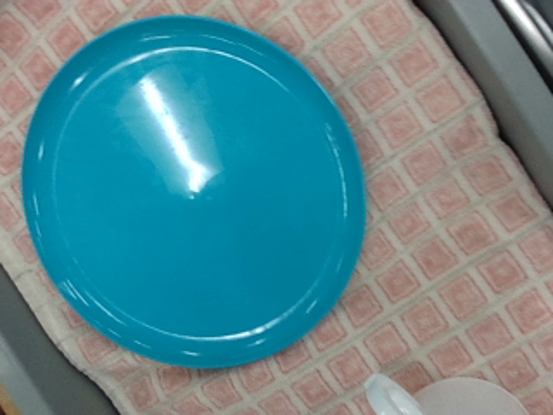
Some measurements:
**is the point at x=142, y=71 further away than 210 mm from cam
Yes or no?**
Yes.

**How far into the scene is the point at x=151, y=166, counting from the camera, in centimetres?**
About 27.2 cm.

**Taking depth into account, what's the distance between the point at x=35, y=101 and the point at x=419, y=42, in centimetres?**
About 19.7 cm.

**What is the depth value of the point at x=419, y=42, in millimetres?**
About 248 mm.

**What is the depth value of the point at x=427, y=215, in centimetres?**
About 26.5 cm.

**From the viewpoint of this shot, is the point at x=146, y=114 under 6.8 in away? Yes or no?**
No.

